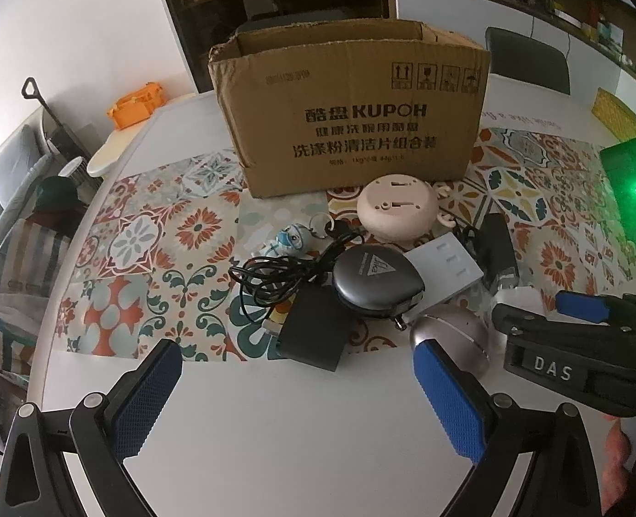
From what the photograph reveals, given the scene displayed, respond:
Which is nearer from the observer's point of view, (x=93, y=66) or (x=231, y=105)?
(x=231, y=105)

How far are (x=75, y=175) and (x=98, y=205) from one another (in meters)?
1.136

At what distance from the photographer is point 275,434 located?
6.45 inches

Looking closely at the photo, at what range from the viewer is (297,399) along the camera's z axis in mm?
177

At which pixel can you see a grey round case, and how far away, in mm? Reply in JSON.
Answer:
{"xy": [374, 277], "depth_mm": 168}

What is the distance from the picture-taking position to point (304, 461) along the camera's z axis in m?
0.152

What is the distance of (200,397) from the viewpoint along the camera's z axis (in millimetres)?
181

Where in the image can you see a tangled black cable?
(272, 280)

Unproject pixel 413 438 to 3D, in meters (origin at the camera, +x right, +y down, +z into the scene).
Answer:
(0.066, 0.120, 0.153)

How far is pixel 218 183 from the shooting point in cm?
31.9

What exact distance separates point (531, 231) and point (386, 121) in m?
0.189

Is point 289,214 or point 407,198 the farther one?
point 289,214

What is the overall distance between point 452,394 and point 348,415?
0.366 feet

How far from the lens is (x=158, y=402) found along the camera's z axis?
7.9 centimetres

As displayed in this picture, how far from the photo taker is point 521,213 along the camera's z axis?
248mm

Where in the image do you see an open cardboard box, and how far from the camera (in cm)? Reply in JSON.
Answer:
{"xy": [346, 111], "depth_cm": 20.6}

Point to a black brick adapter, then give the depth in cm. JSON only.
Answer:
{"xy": [312, 332], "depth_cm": 17.5}

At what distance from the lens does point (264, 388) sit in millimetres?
183

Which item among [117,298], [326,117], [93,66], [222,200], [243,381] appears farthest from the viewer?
[93,66]

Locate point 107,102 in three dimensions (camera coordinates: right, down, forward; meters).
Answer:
(-1.252, -0.964, 1.153)

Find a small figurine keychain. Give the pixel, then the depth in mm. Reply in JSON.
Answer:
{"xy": [293, 239], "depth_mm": 225}

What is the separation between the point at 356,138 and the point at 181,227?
0.205 metres
